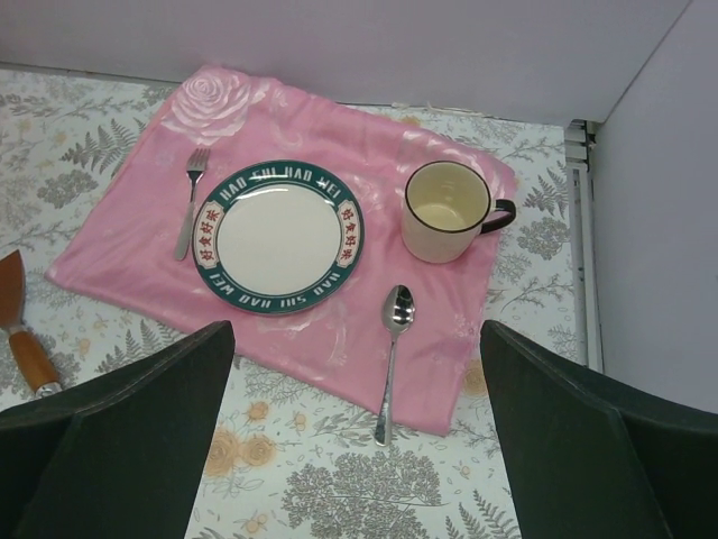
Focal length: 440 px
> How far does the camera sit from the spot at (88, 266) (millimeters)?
The spot at (88, 266) sits about 509 mm away.
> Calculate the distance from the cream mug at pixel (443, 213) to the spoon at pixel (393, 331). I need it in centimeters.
About 15.4 cm.
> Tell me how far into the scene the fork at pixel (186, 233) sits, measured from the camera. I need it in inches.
21.0 in.
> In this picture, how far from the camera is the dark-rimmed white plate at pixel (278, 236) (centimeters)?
52.7 cm from the camera.
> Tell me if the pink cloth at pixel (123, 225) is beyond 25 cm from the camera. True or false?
true
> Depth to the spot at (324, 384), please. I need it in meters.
0.463 m, roughly.
